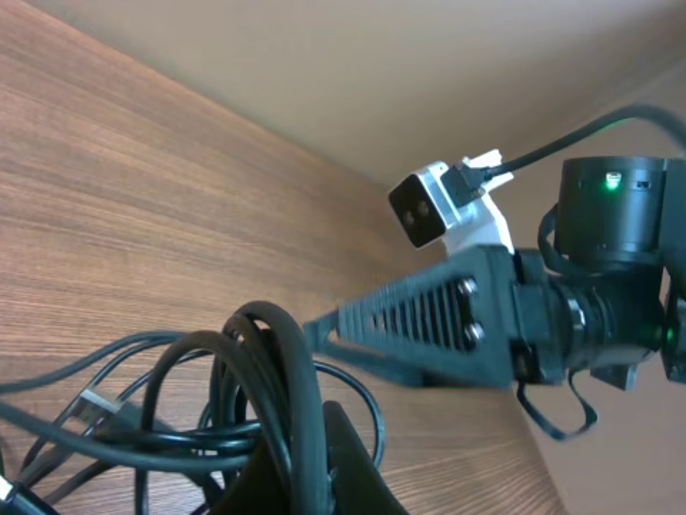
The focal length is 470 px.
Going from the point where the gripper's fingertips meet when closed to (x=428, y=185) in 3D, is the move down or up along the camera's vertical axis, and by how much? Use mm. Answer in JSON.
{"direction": "up", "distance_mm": 75}

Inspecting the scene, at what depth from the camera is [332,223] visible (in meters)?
0.714

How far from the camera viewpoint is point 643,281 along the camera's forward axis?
0.236m

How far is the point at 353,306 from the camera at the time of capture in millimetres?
213

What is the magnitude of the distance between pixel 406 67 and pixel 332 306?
379mm

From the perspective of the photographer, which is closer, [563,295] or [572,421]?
[563,295]

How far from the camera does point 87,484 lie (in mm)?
288

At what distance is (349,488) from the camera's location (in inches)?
2.34

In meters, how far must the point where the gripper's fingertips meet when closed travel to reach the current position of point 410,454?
0.526

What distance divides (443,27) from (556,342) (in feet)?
1.879

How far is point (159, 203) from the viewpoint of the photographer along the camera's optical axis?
45.9 centimetres

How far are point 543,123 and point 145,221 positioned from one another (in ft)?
2.601

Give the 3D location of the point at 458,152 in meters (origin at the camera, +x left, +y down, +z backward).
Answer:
(-0.224, -0.206, -0.922)

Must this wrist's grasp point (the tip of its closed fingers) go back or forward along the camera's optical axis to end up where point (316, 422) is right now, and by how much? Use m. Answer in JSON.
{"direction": "back", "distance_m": 0.024}

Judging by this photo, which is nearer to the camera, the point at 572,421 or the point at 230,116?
the point at 230,116

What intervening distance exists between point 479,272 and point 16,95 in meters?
0.422

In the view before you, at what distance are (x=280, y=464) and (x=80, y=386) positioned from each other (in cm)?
31.3

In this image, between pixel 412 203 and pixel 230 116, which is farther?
pixel 230 116

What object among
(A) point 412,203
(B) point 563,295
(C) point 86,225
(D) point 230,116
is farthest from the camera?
(D) point 230,116

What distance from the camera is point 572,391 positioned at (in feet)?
2.800

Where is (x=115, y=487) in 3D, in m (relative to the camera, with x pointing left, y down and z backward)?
(0.153, 0.154, -0.299)

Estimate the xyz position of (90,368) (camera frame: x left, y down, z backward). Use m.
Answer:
(0.184, 0.081, -0.327)

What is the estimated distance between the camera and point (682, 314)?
232mm

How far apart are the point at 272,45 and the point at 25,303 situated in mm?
444

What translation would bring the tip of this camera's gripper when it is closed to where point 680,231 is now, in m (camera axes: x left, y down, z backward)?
(-0.172, -0.047, -0.140)

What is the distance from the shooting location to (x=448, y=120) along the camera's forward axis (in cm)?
83.5

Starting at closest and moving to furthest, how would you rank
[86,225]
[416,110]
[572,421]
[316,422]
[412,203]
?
[316,422], [412,203], [86,225], [416,110], [572,421]
